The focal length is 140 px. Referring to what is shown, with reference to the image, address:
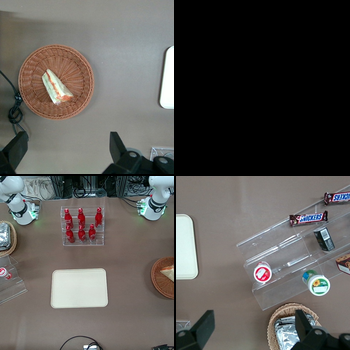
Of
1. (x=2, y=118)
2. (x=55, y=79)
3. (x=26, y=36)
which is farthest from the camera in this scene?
(x=2, y=118)

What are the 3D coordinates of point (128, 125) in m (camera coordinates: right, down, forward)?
(0.185, 0.175, 0.636)

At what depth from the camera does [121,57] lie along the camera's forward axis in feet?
1.945

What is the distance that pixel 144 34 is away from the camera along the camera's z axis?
585 millimetres

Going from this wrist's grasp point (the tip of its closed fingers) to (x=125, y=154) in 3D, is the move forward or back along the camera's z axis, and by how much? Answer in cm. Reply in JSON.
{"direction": "back", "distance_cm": 5.5}

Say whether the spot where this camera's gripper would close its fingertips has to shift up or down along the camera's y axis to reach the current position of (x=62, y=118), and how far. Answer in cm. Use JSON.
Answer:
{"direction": "down", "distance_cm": 7.1}

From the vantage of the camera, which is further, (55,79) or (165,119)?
(165,119)

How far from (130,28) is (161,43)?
5.51 inches

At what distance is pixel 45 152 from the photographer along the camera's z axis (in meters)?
0.633

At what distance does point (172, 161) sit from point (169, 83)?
0.598 meters

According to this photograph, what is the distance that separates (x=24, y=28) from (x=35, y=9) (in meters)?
0.085

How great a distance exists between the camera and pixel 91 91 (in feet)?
1.794

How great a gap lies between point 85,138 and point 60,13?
541 mm

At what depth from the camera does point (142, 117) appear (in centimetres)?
63.4

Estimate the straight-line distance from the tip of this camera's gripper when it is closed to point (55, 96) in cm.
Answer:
32.3

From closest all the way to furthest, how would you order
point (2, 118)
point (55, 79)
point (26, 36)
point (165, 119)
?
point (55, 79)
point (26, 36)
point (2, 118)
point (165, 119)

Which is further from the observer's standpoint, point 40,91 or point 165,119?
point 165,119

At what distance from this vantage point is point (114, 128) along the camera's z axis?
24.97 inches

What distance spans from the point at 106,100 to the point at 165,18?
41.1cm

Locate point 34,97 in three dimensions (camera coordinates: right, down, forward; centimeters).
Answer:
(-21.6, 4.6, 57.3)

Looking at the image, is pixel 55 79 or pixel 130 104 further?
pixel 130 104

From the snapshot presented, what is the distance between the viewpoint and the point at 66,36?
569 mm

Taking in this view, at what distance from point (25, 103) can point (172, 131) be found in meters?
0.649

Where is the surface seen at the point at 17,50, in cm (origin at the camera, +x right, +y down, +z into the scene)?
(-28.6, -14.8, 56.4)

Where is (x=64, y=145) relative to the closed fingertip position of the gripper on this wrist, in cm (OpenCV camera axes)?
(-8.5, 21.1, 47.0)

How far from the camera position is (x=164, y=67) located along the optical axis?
0.603 meters

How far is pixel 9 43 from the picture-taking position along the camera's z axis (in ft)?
1.833
